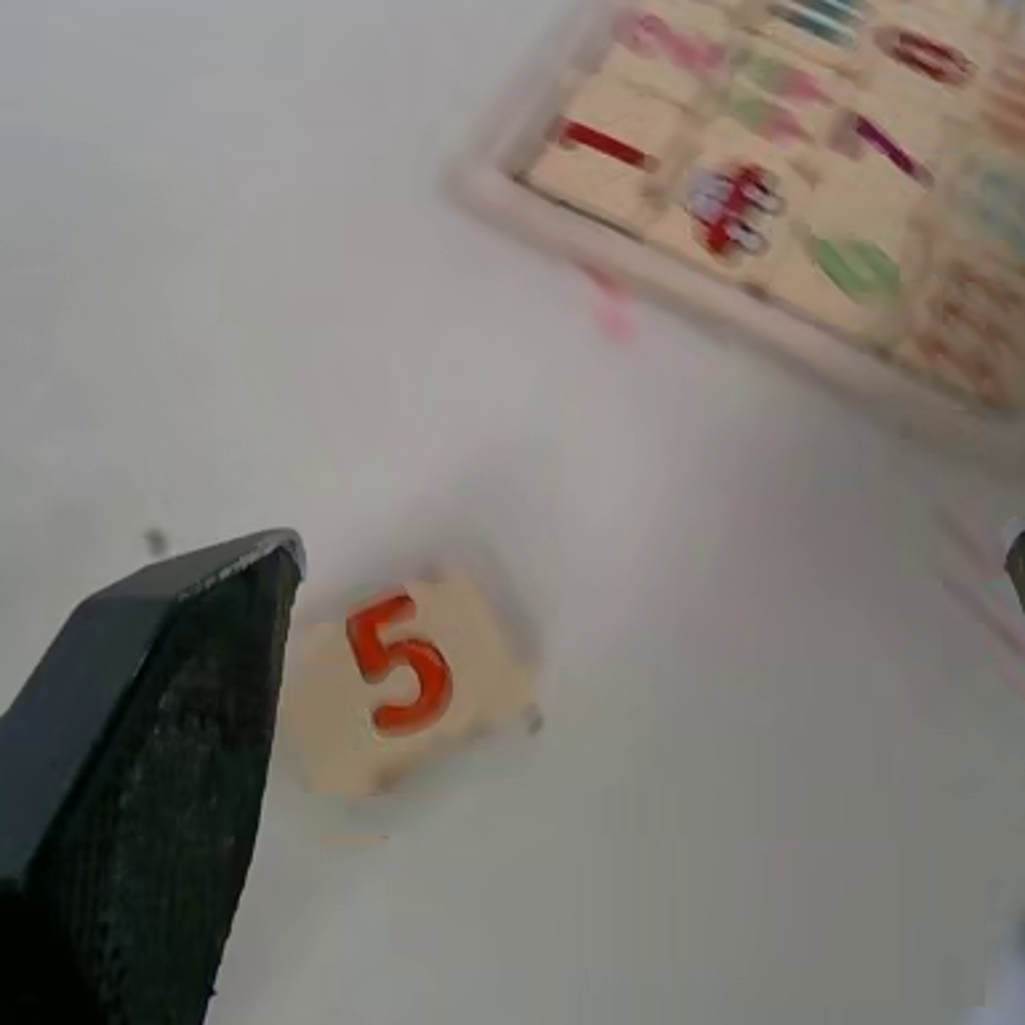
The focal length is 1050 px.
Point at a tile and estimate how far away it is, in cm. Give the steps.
Location: (390, 685)
Edge pixels: (356, 608), (427, 759)
Size in pixels = sqrt((427 - 356)^2 + (759 - 608)^2) = 167 px
Real size: about 2.7 cm
Distance from the camera = focal length * real size / size in pixels = 1050 * 2.7 / 167 = 17.0 cm
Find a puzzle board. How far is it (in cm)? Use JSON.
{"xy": [810, 121], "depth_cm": 23.9}
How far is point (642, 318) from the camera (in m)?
0.21
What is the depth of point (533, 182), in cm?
21.9
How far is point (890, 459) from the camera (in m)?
0.20
